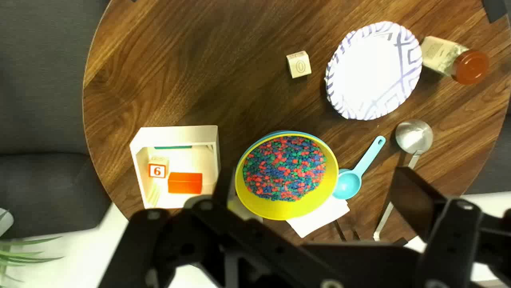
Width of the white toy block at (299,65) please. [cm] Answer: about 3.2 centimeters
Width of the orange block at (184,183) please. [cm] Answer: about 3.8 centimeters
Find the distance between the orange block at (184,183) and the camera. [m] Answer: about 0.534 meters
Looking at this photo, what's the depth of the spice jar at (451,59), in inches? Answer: about 16.0 inches
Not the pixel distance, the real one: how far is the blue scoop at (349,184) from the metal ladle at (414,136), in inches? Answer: about 5.8 inches
